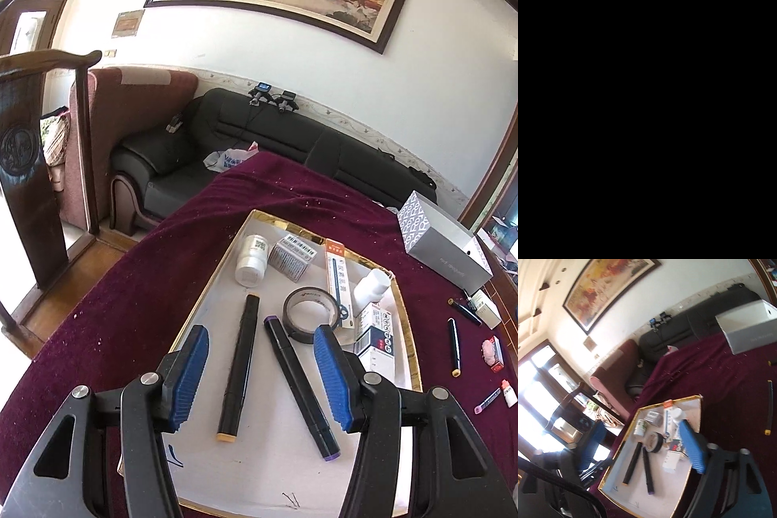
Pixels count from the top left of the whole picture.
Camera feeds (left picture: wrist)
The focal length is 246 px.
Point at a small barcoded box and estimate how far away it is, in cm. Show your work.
Pixel: (294, 255)
Edge pixels: (275, 244), (307, 268)
Span in pixels = √((307 − 275)² + (268 − 244)²) = 40 px
Real span ≈ 4.5 cm
Distance = focal length × real span / span in pixels = 246 × 4.5 / 40 = 27.7 cm
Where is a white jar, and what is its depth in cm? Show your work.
Pixel: (252, 261)
Edge pixels: (236, 258), (267, 264)
Span in pixels = √((267 − 236)² + (264 − 258)²) = 32 px
Real span ≈ 3.3 cm
Distance = focal length × real span / span in pixels = 246 × 3.3 / 32 = 25.4 cm
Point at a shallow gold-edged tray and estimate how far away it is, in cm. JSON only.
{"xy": [198, 309], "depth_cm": 18.4}
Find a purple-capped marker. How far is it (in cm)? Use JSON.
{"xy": [300, 387], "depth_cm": 18.5}
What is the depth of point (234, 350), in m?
0.202
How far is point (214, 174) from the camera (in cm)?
124.6
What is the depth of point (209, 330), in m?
0.208
